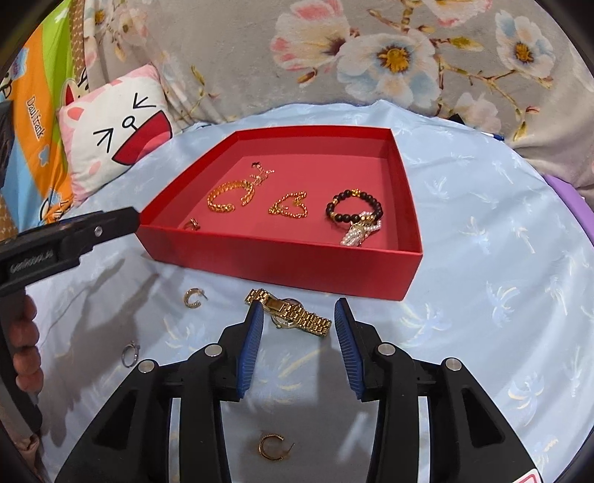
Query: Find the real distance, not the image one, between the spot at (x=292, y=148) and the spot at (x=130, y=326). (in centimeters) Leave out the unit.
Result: 31.6
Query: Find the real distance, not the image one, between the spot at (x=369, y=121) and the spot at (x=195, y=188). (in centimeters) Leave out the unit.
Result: 32.2
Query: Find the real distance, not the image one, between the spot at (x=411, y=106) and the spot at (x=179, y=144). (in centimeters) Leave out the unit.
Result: 53.7
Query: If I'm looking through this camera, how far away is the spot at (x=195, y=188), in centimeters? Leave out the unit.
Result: 26.3
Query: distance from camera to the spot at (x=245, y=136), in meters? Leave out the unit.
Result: 0.332
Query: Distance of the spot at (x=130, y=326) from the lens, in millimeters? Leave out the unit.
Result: 154
